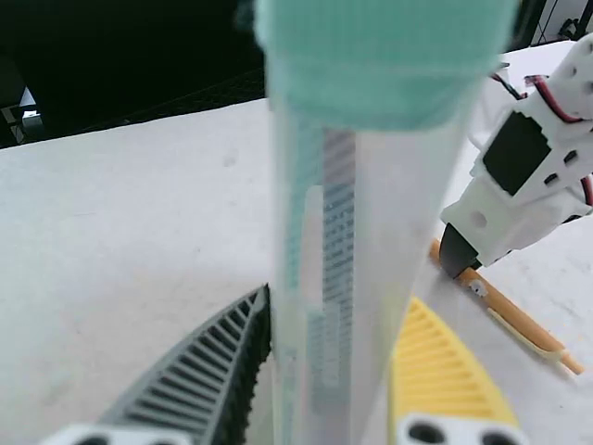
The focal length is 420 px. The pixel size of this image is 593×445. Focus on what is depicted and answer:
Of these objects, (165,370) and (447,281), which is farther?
(447,281)

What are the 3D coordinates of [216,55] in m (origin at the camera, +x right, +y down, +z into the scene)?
(-0.134, -0.283, 0.707)

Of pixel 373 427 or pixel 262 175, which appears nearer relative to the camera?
pixel 373 427

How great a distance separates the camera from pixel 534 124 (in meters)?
0.18

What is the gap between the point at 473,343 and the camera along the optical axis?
0.853 ft

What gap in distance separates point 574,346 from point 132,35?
2.153ft

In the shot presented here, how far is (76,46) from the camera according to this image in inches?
23.93

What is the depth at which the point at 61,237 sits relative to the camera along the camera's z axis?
342mm

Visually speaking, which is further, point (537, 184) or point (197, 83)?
point (197, 83)

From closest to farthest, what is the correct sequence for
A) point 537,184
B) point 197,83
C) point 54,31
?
1. point 537,184
2. point 54,31
3. point 197,83

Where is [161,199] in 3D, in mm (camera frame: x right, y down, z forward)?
(-120, -21, 376)

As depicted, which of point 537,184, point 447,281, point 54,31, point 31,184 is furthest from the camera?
point 54,31

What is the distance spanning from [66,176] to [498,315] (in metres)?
0.39

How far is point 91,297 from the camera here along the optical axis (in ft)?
0.97

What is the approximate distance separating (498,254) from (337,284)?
168 mm

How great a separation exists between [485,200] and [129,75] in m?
0.62

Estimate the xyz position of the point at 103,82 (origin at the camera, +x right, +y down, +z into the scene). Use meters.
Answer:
(-0.303, -0.221, 0.662)

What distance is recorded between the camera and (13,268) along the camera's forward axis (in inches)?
12.51

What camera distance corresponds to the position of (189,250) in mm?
327

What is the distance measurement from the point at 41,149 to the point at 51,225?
134mm

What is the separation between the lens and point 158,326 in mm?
276

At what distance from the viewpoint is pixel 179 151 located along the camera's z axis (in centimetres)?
43.3

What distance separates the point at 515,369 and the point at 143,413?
235 millimetres
